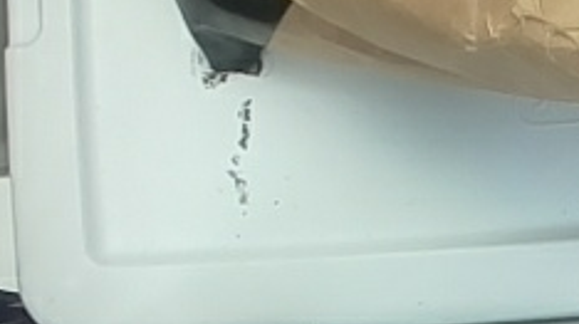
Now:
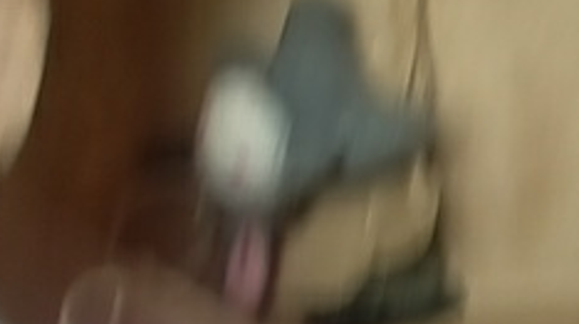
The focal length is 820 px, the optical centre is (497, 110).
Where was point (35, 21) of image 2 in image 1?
out of view
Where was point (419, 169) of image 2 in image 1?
out of view
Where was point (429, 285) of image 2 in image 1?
hidden
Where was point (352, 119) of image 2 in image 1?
out of view
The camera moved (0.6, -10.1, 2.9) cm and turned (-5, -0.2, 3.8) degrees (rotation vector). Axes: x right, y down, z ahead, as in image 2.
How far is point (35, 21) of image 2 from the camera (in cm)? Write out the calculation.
Same point in image 1: out of view, so can't triangulate
Depth: about 14.5 cm
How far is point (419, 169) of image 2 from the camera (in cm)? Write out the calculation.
Same point in image 1: out of view, so can't triangulate
Depth: about 23.5 cm
